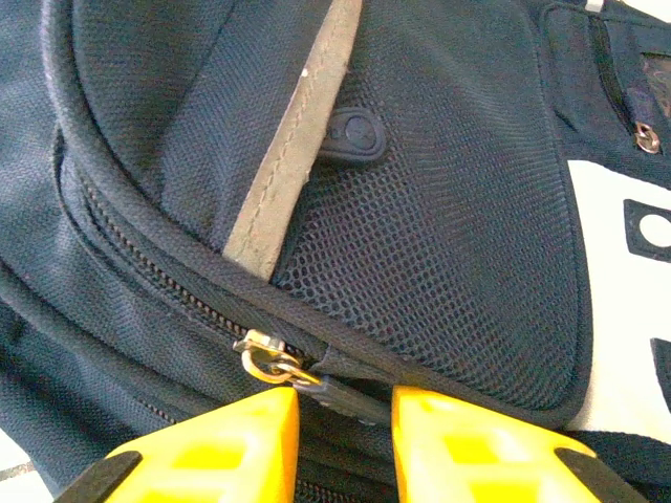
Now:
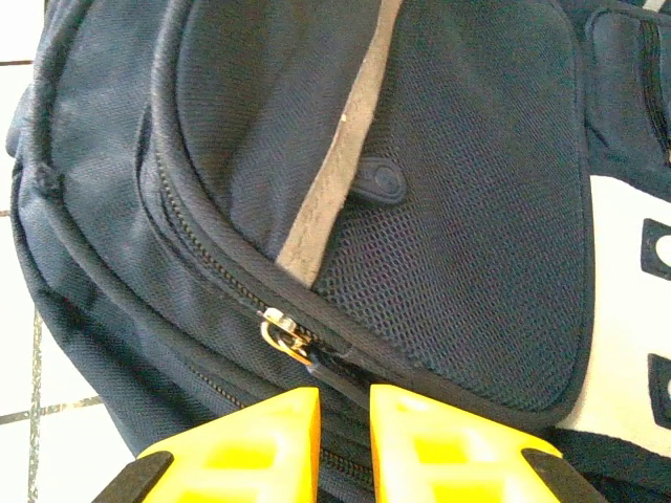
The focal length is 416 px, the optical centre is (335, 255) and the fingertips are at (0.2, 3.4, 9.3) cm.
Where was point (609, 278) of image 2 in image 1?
[601, 261]
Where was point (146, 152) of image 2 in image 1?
[66, 148]
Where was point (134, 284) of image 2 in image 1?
[65, 307]
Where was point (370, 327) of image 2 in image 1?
[348, 322]
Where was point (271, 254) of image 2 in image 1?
[215, 244]
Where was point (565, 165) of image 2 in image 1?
[542, 149]
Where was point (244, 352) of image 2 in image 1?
[205, 377]
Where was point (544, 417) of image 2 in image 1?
[559, 415]
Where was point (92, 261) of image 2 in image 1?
[9, 283]
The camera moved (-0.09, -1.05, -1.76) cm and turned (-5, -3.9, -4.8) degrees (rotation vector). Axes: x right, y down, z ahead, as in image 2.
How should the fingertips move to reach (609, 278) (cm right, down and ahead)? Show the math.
Match in image 1: (601, 261)
Lens distortion: small
Corrected for the turn = (601, 261) rotated by (5, 3.9, 4.8) degrees = (643, 249)
Parallax in x = 643 - 609 = 34 px
Pixels from centre = 643 - 335 = 308 px
Depth = (focal length · move right - pixels from centre · move ahead) / parallax = (416 · (-0.09) - 308 · (-1.76)) / 34 = (-37.44 - (-542.08)) / 34 = 504.64 / 34 = 14.8 cm
Right of the camera ≈ 9.9 cm
Down from the camera ≈ 0.8 cm
Offset = (right, down, depth) - fingertips = (9.9, 0.8, 14.8) - (0.2, 3.4, 9.3) = (9.7, -2.6, 5.5) cm
Would the fingertips close on that exact spot? no
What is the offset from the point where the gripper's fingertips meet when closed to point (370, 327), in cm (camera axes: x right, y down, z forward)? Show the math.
Match in image 1: (348, 322)
Lens distortion: small
Corrected for the turn = (348, 322) rotated by (5, 3.9, 4.8) degrees = (372, 287)
Parallax in y = 287 - 327 = -40 px
Pixels from centre = 287 - 255 = 32 px
Depth = (focal length · move down - pixels from centre · move ahead) / parallax = (416 · (-1.05) - 32 · (-1.76)) / (-40) = (-436.8 - (-56.32)) / (-40) = -380.48 / (-40) = 9.5 cm
Right of the camera = (x - centre x) · depth / focal length = (370 - 335) · 9.5 / 416 = 0.8 cm
Down from the camera = (y - centre y) · depth / focal length = (327 - 255) · 9.5 / 416 = 1.6 cm
Offset = (right, down, depth) - fingertips = (0.8, 1.6, 9.5) - (0.2, 3.4, 9.3) = (0.6, -1.8, 0.2) cm
Would the fingertips close on that exact spot? maybe
